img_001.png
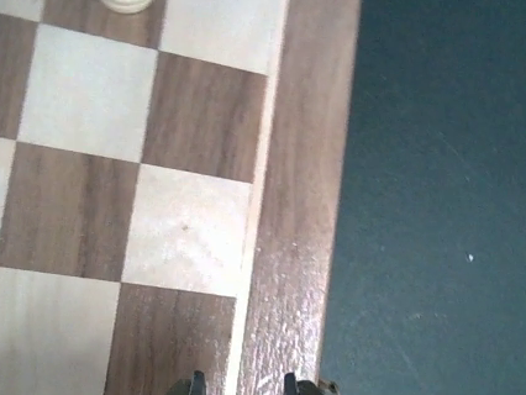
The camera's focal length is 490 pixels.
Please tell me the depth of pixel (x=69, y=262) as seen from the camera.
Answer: 115 mm.
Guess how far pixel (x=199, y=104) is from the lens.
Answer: 130 mm.
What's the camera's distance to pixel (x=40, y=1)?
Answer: 122 mm.
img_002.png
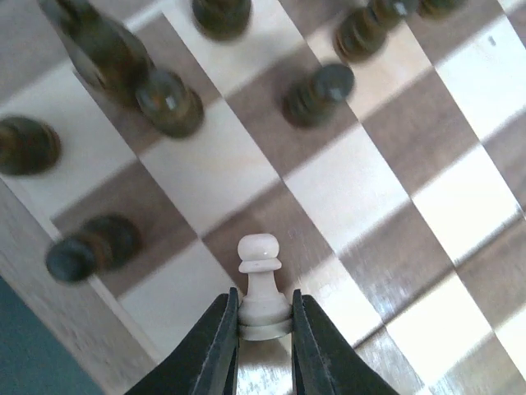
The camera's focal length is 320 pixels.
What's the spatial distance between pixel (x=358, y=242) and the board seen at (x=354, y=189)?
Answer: 17 mm.
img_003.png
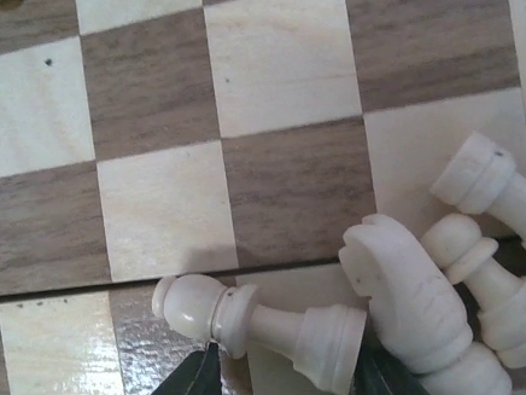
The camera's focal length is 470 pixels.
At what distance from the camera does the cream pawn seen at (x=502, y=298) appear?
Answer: 79 mm.
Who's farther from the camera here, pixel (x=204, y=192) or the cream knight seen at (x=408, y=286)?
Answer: Pixel (x=204, y=192).
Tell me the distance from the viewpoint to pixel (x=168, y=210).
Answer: 106 mm.
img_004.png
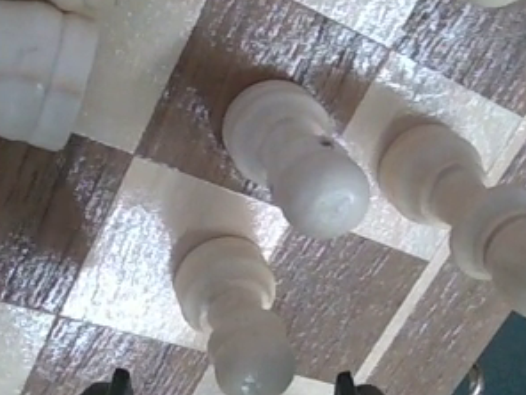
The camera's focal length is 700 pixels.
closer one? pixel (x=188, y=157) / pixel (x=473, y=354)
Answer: Pixel (x=188, y=157).
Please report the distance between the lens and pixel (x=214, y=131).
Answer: 106 mm.
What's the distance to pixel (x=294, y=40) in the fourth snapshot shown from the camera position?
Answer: 103 mm.
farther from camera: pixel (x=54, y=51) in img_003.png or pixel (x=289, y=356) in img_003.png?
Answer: Pixel (x=54, y=51) in img_003.png.
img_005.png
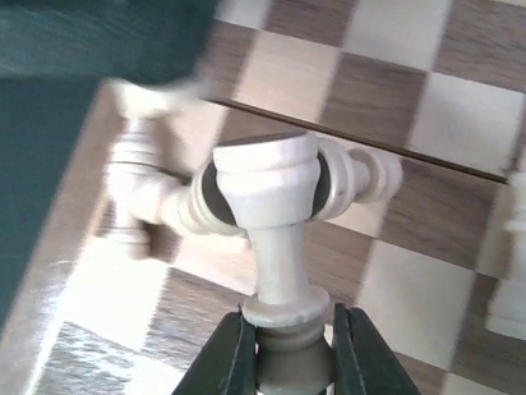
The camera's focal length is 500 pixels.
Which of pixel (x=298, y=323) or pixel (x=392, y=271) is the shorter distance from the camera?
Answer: Pixel (x=298, y=323).
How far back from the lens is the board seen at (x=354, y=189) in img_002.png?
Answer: 102 mm.
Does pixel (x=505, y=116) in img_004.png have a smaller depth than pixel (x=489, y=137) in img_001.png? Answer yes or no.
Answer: Yes.
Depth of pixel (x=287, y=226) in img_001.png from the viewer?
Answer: 132 mm.
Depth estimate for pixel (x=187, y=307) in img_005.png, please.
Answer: 166 mm.
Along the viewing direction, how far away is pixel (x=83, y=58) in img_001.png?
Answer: 123 mm.
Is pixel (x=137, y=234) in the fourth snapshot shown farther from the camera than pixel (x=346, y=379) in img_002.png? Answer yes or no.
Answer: Yes.
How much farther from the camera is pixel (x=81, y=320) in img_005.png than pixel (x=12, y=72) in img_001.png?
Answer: 56 mm.
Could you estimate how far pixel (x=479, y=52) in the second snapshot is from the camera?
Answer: 104 mm.
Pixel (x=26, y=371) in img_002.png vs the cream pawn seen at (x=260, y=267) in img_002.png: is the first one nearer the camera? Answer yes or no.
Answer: No.
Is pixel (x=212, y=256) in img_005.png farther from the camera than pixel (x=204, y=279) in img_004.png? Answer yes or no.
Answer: Yes.
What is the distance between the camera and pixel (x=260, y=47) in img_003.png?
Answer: 102 mm.
